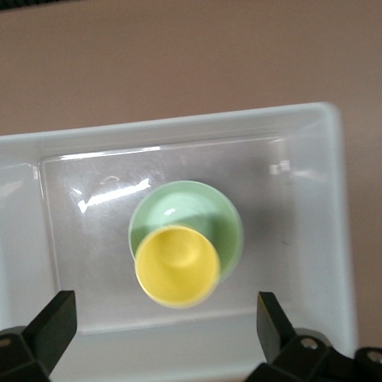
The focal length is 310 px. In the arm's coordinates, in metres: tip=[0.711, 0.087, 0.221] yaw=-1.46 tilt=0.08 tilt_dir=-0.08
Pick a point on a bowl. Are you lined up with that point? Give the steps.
Bowl: at (184, 208)
Where the gripper would land: (175, 249)
Error right in the image: about 0.013 m
Error up in the image: about 0.043 m
Image right, in the arm's axes = (cos(yaw), sin(yaw)) = (cos(-1.46), sin(-1.46)) = (0.111, -0.994)
Image up, in the arm's axes = (-sin(yaw), cos(yaw)) = (0.994, 0.111)
Move = error right * image right + error up * image up = 0.013 * (0.111, -0.994) + 0.043 * (0.994, 0.111) = (0.044, -0.008) m
Goal = tip + move = (0.711, 0.087) + (0.044, -0.008) = (0.755, 0.079) m
Distance to move = sqrt(0.044^2 + (-0.008)^2) = 0.045 m
Lined up (within 0.02 m)? 0.045 >= 0.02, so no
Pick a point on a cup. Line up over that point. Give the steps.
Cup: at (176, 265)
Where the gripper would land: (175, 249)
Error right in the image: about 0.001 m
Error up in the image: about -0.017 m
Image right, in the arm's axes = (cos(yaw), sin(yaw)) = (cos(-1.46), sin(-1.46)) = (0.111, -0.994)
Image up, in the arm's axes = (-sin(yaw), cos(yaw)) = (0.994, 0.111)
Move = error right * image right + error up * image up = 0.001 * (0.111, -0.994) + (-0.017) * (0.994, 0.111) = (-0.017, -0.003) m
Goal = tip + move = (0.711, 0.087) + (-0.017, -0.003) = (0.694, 0.084) m
Distance to move = sqrt((-0.017)^2 + (-0.003)^2) = 0.017 m
Already lined up (within 0.02 m)? 0.017 < 0.02, so yes
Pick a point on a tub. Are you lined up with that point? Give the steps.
Tub: at (9, 239)
Where the gripper would land: (175, 249)
Error right in the image: about -0.165 m
Error up in the image: about 0.020 m
Image right, in the arm's axes = (cos(yaw), sin(yaw)) = (cos(-1.46), sin(-1.46)) = (0.111, -0.994)
Image up, in the arm's axes = (-sin(yaw), cos(yaw)) = (0.994, 0.111)
Move = error right * image right + error up * image up = -0.165 * (0.111, -0.994) + 0.020 * (0.994, 0.111) = (0.002, 0.166) m
Goal = tip + move = (0.711, 0.087) + (0.002, 0.166) = (0.713, 0.253) m
Distance to move = sqrt(0.002^2 + 0.166^2) = 0.166 m
Lined up (within 0.02 m)? 0.166 >= 0.02, so no
